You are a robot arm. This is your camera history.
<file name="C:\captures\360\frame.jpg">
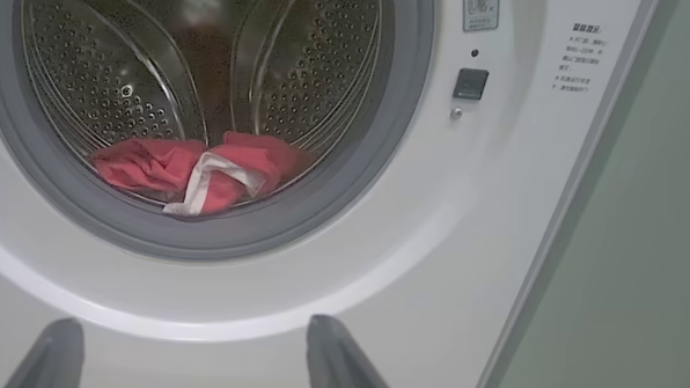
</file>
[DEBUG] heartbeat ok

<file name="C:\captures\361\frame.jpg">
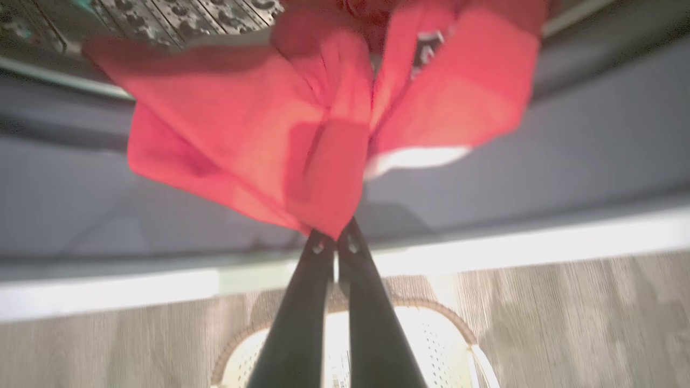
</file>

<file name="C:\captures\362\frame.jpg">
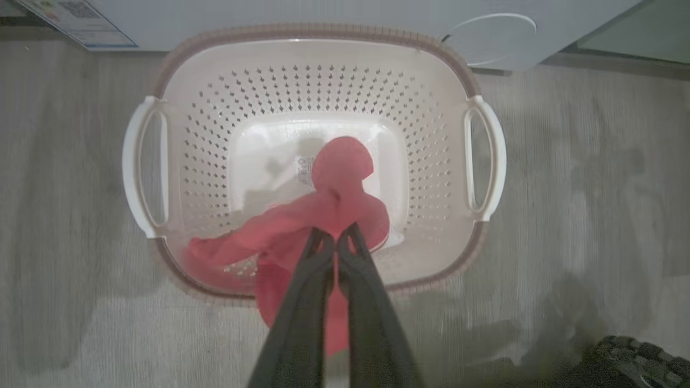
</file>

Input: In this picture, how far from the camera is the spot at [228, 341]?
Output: About 37 cm
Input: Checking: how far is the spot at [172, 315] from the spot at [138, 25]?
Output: About 36 cm
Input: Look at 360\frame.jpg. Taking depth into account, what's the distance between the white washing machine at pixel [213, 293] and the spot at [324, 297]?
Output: About 11 cm
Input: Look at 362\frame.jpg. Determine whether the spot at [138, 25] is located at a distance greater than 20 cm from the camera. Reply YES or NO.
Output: YES
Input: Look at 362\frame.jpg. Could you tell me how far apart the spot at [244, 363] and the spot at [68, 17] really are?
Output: About 47 cm
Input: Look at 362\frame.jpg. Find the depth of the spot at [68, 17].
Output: About 25 cm
